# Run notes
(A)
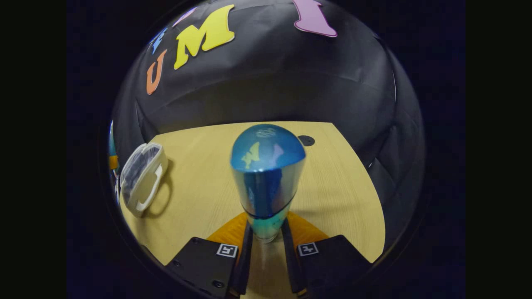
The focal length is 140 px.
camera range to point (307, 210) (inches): 8.0
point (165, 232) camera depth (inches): 6.7
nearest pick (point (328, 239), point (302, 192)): point (328, 239)
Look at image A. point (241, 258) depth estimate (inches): 2.6
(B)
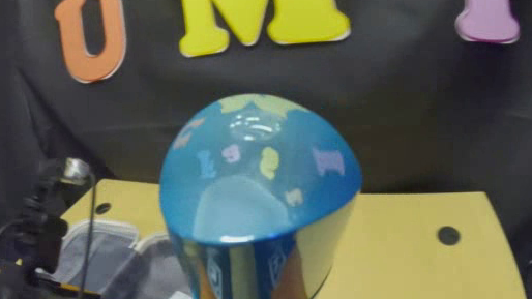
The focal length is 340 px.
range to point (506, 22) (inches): 20.9
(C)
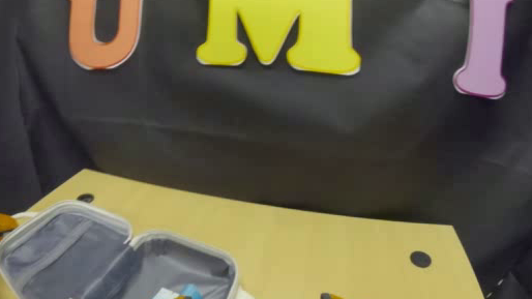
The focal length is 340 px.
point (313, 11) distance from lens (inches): 28.1
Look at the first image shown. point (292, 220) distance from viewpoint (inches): 4.5
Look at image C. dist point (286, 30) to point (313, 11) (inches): 3.2
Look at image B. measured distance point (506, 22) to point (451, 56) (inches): 6.5
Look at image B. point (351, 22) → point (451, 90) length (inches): 10.2
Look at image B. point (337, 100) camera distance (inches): 28.5
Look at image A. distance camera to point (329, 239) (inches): 2.9
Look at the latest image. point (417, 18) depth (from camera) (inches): 25.9
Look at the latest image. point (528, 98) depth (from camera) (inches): 25.8
